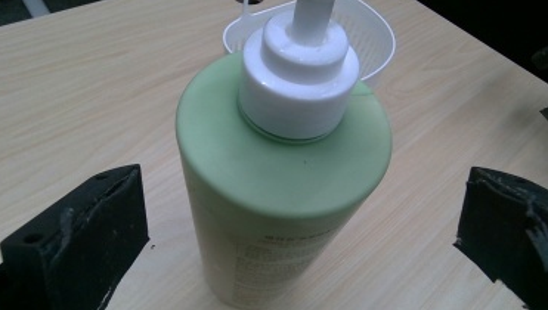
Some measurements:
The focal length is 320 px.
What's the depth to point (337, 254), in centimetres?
Approx. 27.7 centimetres

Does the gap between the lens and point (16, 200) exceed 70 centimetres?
No

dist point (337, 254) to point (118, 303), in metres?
Approx. 0.177 metres

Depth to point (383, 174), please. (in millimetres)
Approx. 109 millimetres

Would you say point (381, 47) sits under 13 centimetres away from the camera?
No

